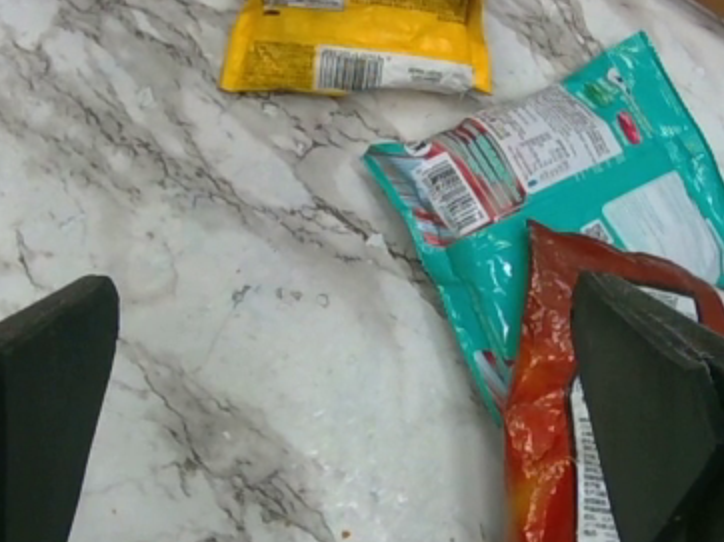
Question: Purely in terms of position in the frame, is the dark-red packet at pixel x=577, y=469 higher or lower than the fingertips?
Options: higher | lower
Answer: lower

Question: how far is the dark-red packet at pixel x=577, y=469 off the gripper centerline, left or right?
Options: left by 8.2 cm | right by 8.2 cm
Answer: right by 8.2 cm

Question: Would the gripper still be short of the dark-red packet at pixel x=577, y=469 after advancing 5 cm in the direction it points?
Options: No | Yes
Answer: No

